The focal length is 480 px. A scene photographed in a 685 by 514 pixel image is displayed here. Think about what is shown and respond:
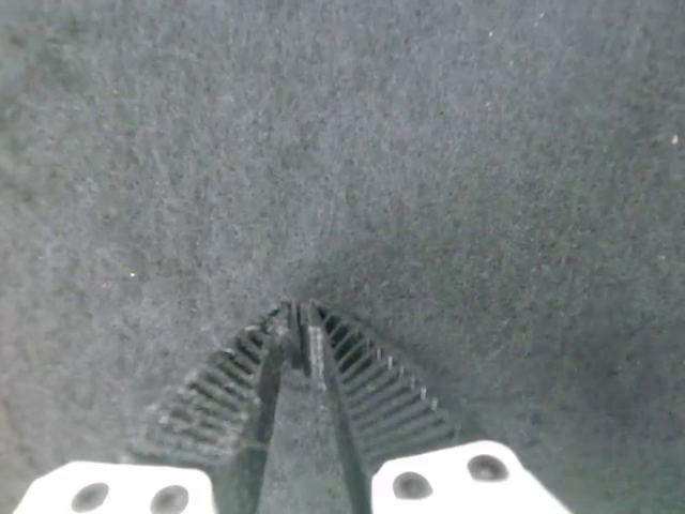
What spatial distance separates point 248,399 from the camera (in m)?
0.09

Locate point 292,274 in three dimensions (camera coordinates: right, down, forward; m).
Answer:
(-0.011, 0.006, 0.122)

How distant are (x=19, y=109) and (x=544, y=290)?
5.29 inches

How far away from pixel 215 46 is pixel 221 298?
6.0cm

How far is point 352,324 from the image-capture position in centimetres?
11.4

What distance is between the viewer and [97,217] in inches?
4.73

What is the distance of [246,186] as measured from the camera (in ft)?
0.39

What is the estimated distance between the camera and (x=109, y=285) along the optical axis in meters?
0.12

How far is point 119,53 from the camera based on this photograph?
11.2 cm

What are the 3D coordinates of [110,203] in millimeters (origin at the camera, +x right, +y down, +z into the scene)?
(-55, -11, 119)

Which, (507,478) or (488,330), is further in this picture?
(488,330)

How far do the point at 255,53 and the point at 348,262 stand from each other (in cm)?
5.4

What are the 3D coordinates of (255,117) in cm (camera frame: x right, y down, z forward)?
(-1.9, -3.1, 11.5)

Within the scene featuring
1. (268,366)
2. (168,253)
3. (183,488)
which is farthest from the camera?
(168,253)

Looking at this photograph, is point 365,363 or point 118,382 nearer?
point 365,363

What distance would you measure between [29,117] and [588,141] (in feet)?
0.43

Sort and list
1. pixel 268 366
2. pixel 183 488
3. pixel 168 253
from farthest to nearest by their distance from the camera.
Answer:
pixel 168 253 > pixel 268 366 > pixel 183 488

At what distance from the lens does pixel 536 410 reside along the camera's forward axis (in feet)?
0.40

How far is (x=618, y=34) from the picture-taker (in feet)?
0.36

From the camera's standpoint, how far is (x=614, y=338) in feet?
0.41

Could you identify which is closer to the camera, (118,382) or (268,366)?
(268,366)

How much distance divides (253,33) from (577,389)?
0.386ft

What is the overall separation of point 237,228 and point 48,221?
0.152 feet
